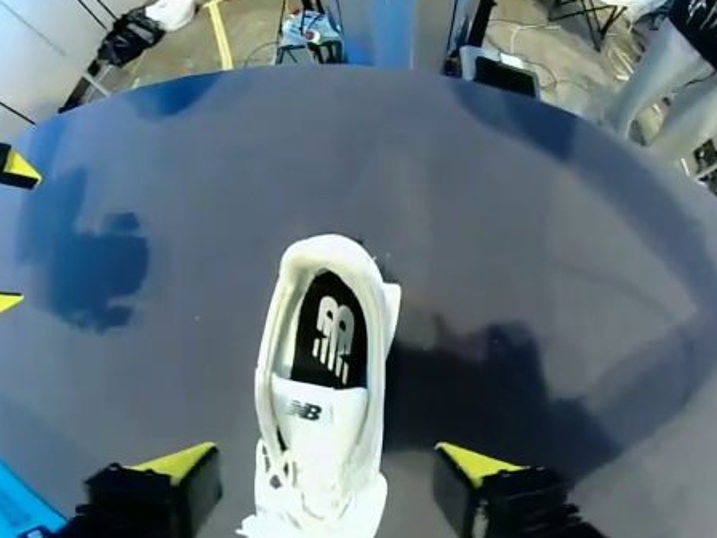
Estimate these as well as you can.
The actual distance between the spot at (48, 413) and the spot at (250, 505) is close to 31.6 cm.
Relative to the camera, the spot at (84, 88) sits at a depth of 136.9 cm.
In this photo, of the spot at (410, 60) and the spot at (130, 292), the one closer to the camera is the spot at (130, 292).
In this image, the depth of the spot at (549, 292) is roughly 27.9 cm.
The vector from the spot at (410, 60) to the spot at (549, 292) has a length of 57.9 cm.
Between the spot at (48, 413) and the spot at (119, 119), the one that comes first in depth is the spot at (48, 413).
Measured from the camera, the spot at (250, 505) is 24.8 cm away.
